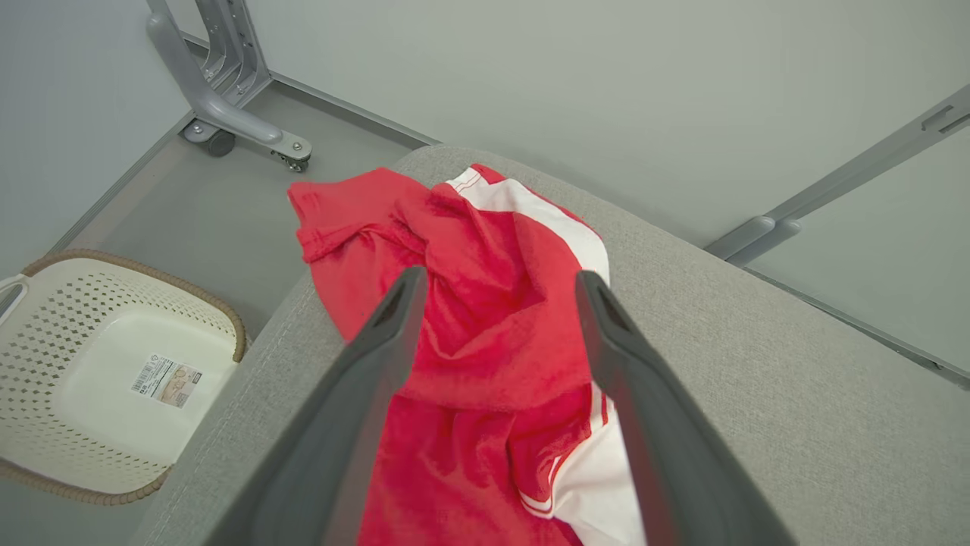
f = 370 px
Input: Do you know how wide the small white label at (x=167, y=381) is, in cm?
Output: 7.4 cm
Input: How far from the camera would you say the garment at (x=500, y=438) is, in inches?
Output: 7.9 in
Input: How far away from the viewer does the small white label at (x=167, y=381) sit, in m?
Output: 0.483 m
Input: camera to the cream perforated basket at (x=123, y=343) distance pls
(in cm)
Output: 48.6 cm
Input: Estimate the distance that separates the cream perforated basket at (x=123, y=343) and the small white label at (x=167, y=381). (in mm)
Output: 83 mm
